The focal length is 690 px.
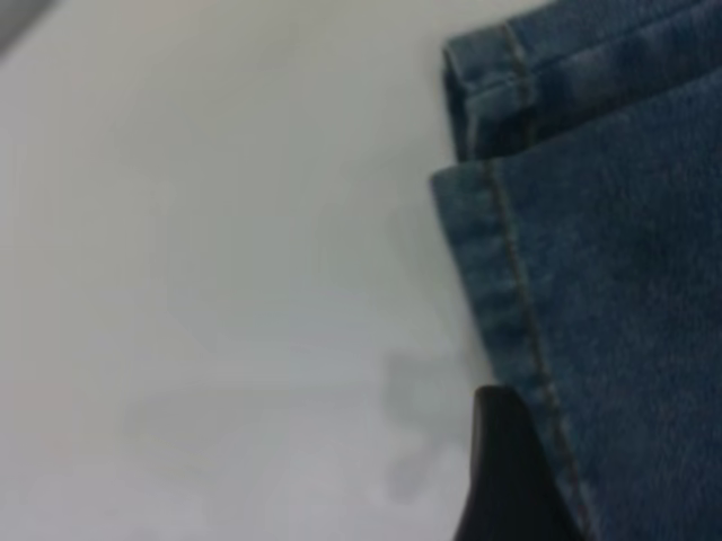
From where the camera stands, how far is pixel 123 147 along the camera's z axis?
0.678 feet

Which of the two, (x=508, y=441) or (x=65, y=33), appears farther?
(x=65, y=33)

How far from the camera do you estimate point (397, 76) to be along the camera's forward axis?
184 mm

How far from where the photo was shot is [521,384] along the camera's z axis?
6.56 inches

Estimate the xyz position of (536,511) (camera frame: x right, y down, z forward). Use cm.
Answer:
(2.1, 2.9, 8.6)

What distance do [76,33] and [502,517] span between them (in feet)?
0.650

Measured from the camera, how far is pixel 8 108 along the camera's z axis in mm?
220

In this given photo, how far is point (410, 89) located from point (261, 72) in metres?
0.044

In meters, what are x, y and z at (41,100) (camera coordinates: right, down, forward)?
(-0.101, -0.055, 0.216)

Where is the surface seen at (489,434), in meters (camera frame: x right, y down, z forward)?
(0.018, 0.024, 0.105)

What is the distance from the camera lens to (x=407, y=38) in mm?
184

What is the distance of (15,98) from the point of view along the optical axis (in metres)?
0.219

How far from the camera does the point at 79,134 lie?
21.1 centimetres

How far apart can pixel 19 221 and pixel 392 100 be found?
0.121m

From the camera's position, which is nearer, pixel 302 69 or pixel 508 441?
pixel 508 441

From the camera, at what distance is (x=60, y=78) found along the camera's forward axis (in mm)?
215

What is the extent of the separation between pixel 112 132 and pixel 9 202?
0.041 meters

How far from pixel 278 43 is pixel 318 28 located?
0.012 m

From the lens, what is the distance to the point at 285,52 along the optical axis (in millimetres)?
193
